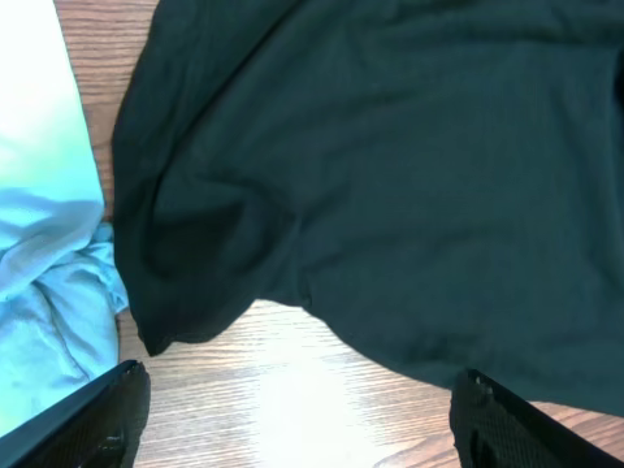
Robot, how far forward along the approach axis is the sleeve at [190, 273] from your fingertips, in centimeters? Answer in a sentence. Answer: The remaining forward travel before the fingers are even with the sleeve at [190, 273] is 17.5 cm.
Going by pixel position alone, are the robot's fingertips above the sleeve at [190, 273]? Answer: No.
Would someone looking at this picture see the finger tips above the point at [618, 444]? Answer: Yes.
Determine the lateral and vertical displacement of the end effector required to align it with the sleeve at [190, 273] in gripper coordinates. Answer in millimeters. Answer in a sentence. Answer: In the gripper's own frame, pointing the fingers straight at the sleeve at [190, 273] calls for a shift of 76 mm left and 78 mm down.
